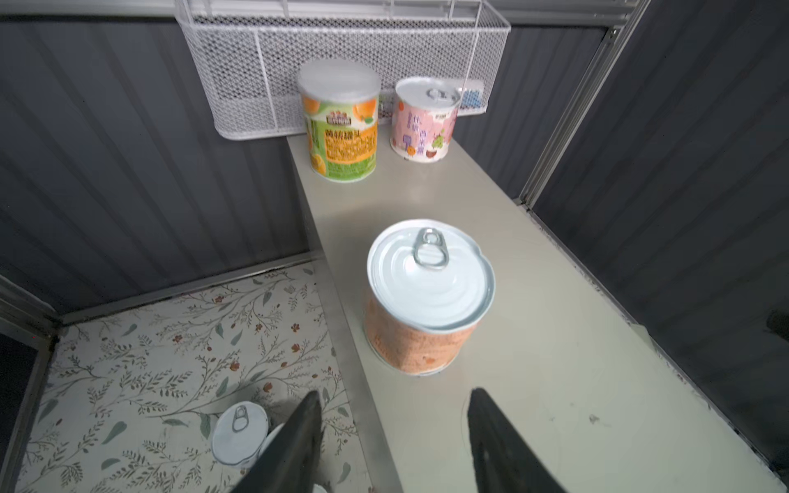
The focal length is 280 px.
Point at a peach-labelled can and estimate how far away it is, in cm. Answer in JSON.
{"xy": [431, 279], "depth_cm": 15.9}
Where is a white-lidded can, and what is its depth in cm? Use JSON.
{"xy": [242, 423], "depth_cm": 40.1}
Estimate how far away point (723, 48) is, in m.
0.467
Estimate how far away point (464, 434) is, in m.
0.167
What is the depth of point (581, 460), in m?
0.164
